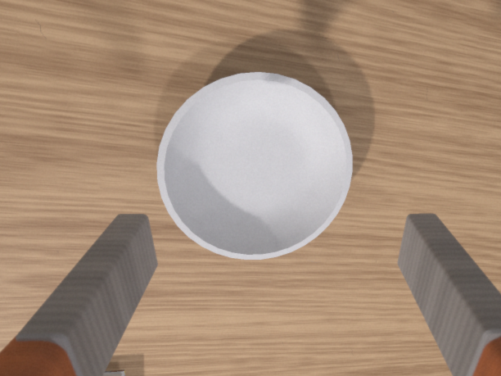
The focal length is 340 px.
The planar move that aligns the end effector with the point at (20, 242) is 126 millimetres left and 39 millimetres down.
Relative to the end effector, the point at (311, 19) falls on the right.
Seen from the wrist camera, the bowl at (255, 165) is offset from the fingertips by 12 millimetres left.
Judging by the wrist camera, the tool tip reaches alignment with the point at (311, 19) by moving up.
